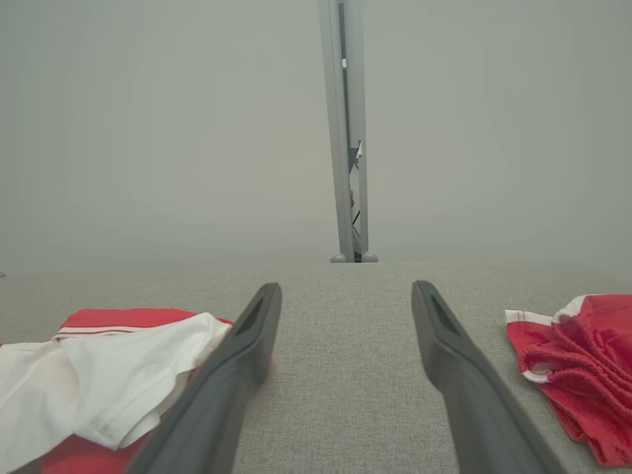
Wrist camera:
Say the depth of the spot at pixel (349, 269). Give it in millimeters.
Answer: 467 mm or so.
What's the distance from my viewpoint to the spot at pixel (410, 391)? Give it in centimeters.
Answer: It's about 25.1 cm away.
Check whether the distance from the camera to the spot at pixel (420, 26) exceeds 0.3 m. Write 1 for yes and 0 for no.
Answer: 1
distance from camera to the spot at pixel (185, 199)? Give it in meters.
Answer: Looks like 0.782 m.
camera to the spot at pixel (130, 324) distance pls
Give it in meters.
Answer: Approximately 0.280 m.
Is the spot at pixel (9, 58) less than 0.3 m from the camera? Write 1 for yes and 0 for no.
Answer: 0
